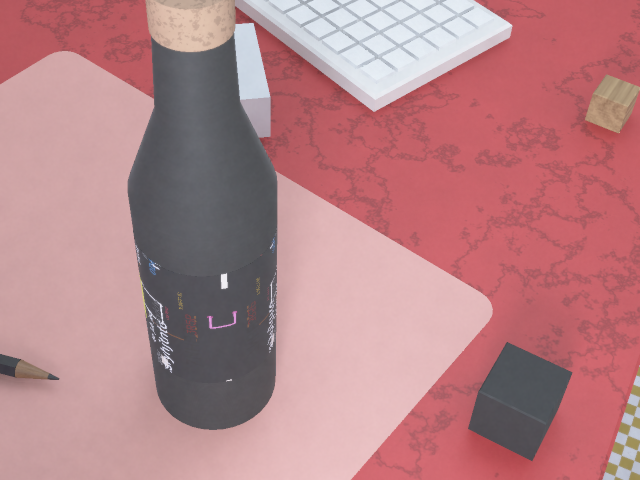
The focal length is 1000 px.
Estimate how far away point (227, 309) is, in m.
0.418
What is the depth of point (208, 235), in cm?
38.3
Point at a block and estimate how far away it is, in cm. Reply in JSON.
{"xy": [612, 103], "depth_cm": 63.1}
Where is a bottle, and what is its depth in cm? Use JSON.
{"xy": [205, 224], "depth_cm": 38.1}
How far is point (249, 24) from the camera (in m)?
0.653
